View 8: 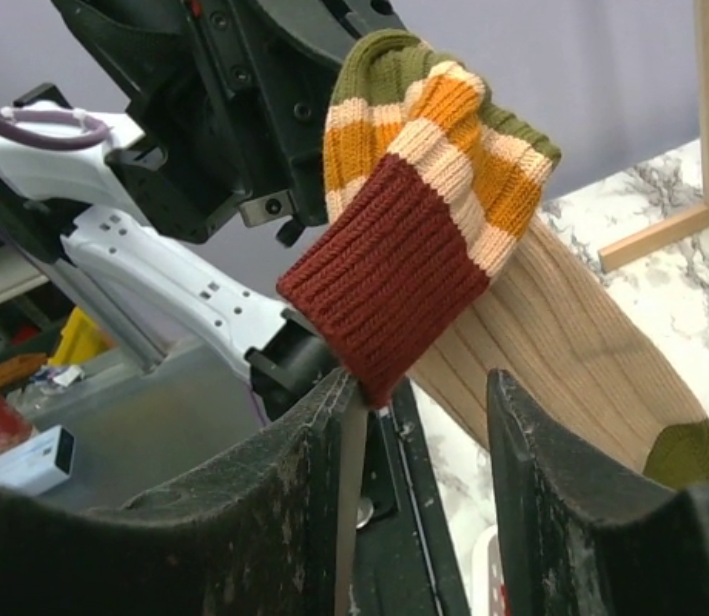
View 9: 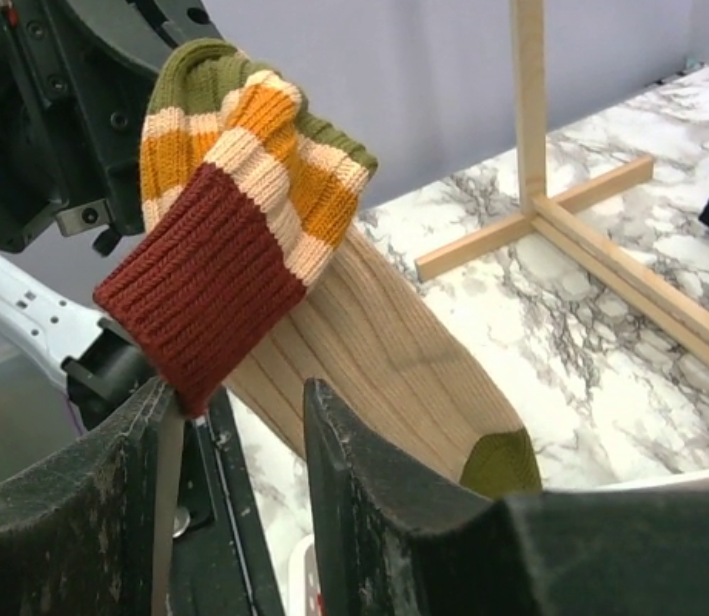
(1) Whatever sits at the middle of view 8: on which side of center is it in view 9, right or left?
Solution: left
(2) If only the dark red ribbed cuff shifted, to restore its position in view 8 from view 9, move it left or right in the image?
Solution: right
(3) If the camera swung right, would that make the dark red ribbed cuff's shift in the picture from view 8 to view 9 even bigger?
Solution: yes
